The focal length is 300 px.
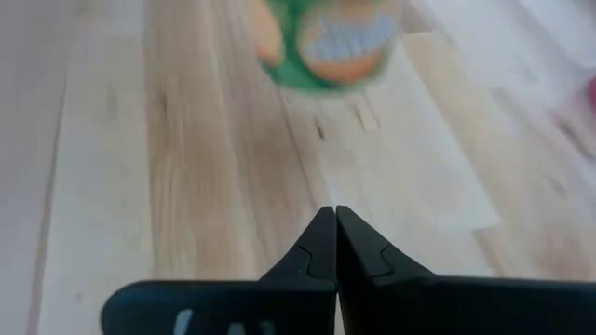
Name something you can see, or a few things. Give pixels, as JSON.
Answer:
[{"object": "blurred green-and-orange can", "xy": [325, 37]}]

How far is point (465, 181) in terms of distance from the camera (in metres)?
0.170

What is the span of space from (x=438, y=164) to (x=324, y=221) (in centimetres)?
11.4

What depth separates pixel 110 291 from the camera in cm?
12.7

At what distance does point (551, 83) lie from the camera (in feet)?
0.710

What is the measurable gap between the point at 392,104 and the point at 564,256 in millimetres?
123

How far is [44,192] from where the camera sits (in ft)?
0.476

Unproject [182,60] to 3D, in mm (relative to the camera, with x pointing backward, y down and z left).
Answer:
(-193, -71, 75)

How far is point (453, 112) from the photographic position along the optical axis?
0.194m

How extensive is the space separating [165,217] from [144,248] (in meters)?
0.017

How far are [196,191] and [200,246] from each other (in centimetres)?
2.8

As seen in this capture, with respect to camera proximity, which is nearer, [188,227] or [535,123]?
[188,227]

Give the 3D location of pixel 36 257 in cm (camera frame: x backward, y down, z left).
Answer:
(-13.1, 3.8, 11.6)

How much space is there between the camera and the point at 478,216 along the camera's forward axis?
0.526 ft

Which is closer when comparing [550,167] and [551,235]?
[551,235]

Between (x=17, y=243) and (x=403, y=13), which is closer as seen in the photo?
(x=17, y=243)

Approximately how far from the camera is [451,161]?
0.577ft

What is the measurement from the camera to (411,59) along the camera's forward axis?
21.4cm
